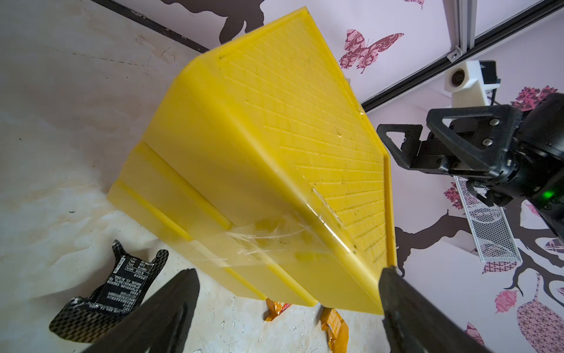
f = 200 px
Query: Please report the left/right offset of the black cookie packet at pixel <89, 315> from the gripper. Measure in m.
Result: 0.176 metres left, approximately.
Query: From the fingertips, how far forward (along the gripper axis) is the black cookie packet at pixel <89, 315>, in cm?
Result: 4.0 centimetres forward.
